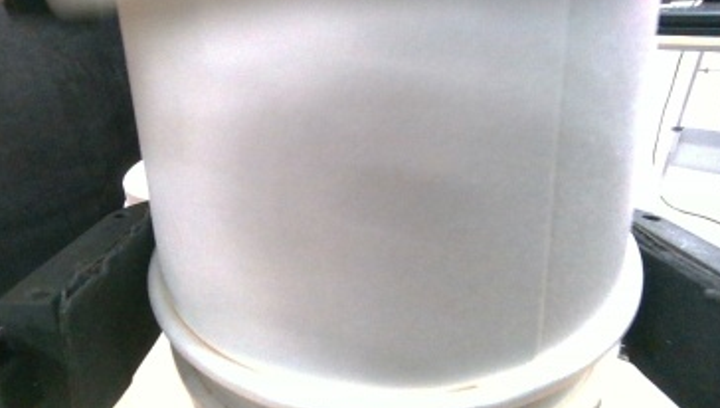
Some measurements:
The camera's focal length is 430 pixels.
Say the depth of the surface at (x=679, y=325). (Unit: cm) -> ~7.5 centimetres
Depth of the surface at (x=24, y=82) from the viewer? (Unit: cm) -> ~91.6 centimetres
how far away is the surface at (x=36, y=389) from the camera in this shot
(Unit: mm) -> ~63 millimetres
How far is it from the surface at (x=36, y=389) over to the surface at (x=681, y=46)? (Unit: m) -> ~1.108 metres
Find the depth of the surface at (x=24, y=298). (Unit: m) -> ~0.060 metres
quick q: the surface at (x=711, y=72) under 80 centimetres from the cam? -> no
